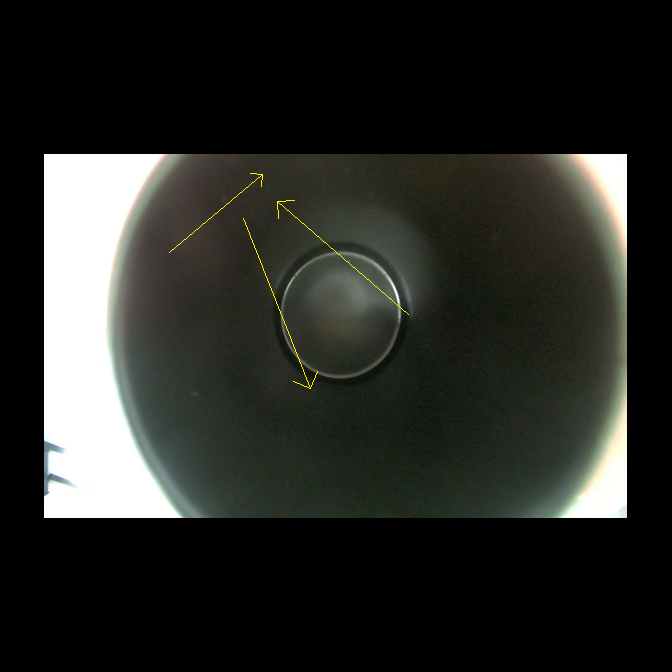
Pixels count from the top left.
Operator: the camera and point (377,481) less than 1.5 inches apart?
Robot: no
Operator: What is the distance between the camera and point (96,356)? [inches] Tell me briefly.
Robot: That's 6.1 inches.
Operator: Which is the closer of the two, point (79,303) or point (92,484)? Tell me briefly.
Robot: Should be point (79,303).
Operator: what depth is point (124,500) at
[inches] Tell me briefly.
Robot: Looks like 7.1 inches.
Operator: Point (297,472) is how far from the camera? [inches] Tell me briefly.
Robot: It's roughly 2.5 inches from the lens.
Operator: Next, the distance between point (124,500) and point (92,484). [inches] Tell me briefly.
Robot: Roughly 1.3 inches.
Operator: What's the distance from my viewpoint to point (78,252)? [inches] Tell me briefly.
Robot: Its depth is about 5.5 inches.
